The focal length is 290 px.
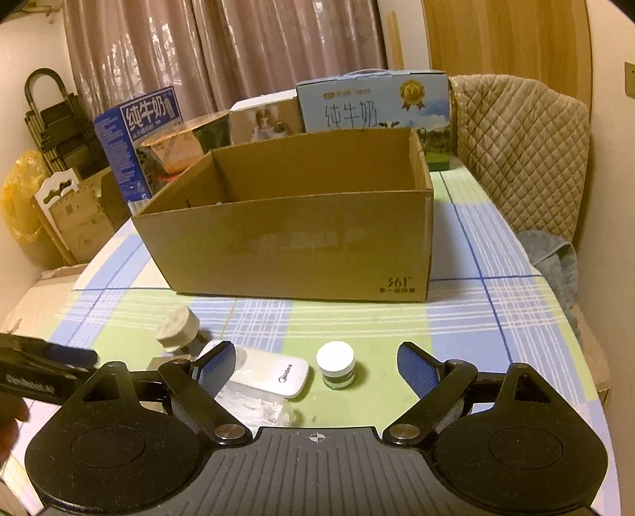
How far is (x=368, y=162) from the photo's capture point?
411 millimetres

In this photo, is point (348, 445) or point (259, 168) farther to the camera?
point (259, 168)

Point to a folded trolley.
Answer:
(52,119)

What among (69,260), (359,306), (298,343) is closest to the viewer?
(298,343)

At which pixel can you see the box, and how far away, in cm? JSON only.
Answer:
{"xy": [302, 254], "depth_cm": 28.3}

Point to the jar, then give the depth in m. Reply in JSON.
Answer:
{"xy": [336, 363], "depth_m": 0.227}

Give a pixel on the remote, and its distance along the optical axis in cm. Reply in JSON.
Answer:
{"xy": [274, 375], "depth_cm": 24.6}

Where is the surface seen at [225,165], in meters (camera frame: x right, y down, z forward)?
(-0.153, -0.185, 0.460)

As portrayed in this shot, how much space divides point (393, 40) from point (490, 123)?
491mm

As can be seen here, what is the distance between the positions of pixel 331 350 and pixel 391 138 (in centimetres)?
30.3

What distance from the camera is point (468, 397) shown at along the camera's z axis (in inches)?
3.14

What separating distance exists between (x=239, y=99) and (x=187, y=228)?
4.376ft

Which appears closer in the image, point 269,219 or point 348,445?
point 348,445

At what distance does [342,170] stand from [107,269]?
1.560ft

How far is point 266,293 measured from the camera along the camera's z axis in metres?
0.337

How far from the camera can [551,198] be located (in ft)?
1.851

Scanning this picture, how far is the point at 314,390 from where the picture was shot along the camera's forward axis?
0.801 feet

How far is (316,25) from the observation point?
1004mm

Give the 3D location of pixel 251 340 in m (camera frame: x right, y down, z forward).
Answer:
(-0.068, 0.069, 0.302)

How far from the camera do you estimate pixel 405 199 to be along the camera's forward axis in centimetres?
22.2

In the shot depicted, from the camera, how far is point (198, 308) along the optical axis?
35.5cm
